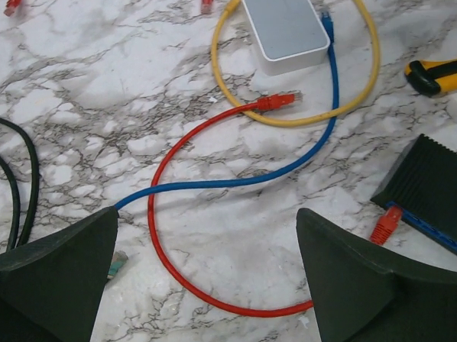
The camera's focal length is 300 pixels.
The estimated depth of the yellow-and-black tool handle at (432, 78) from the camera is 281 mm.
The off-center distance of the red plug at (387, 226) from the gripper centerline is 141 mm right.
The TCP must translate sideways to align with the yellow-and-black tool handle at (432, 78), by 209 mm right.
